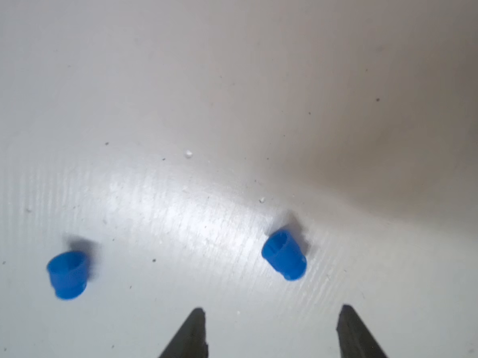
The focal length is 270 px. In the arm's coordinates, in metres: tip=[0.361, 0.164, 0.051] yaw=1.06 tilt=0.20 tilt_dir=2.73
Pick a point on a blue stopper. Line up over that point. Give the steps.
Blue stopper: at (282, 253)
Spot straight below the gripper: (269, 263)
Error right in the image ~ 0.006 m
Error up in the image ~ 0.006 m
Image right, in the arm's axes = (cos(yaw), sin(yaw)) = (cos(1.06), sin(1.06)) = (0.489, 0.872)
Image up, in the arm's axes = (-sin(yaw), cos(yaw)) = (-0.872, 0.489)
Move = error right * image right + error up * image up = 0.006 * (0.489, 0.872) + 0.006 * (-0.872, 0.489) = (-0.002, 0.008) m
Target = tip + move = (0.361, 0.164) + (-0.002, 0.008) = (0.359, 0.172) m
Length of the move = sqrt((-0.002)**2 + 0.008**2) = 0.008 m
Lined up before the move (within 0.02 m)? 0.008 < 0.02, so yes
